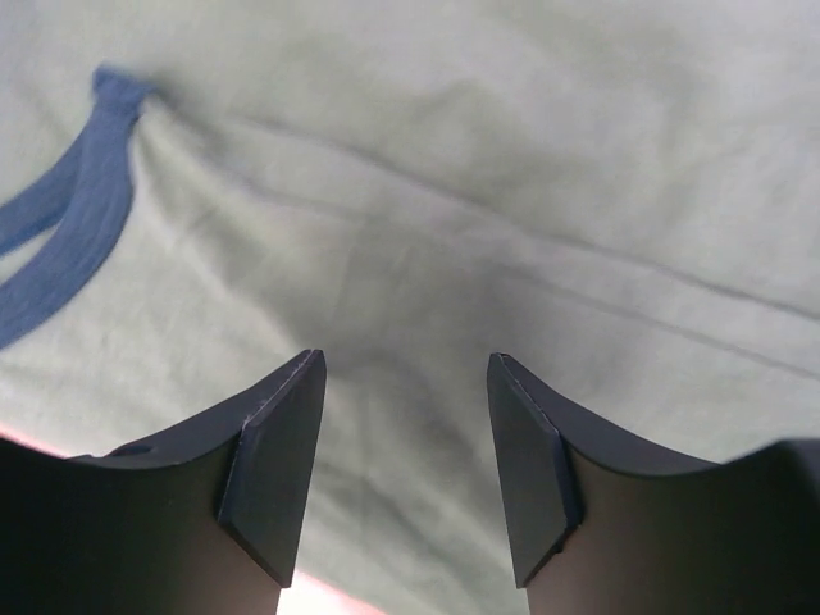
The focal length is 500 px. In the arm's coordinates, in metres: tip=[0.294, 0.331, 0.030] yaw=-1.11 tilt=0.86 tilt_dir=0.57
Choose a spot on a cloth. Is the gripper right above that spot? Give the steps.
Cloth: pixel (408, 188)
Where the gripper would land: (408, 361)
Error right in the image ≈ -0.001 m
Error up in the image ≈ 0.055 m
Image right, in the arm's axes = (cos(yaw), sin(yaw)) = (cos(-1.11), sin(-1.11)) = (0.445, -0.896)
Image up, in the arm's axes = (-sin(yaw), cos(yaw)) = (0.896, 0.445)
Move = error right × image right + error up × image up = -0.001 × (0.445, -0.896) + 0.055 × (0.896, 0.445) = (0.049, 0.025) m
Target = tip + move = (0.294, 0.331) + (0.049, 0.025) = (0.343, 0.356) m
Distance to move = √(0.049² + 0.025²) = 0.055 m
Lined up (within 0.02 m)? 0.055 ≥ 0.02, so no
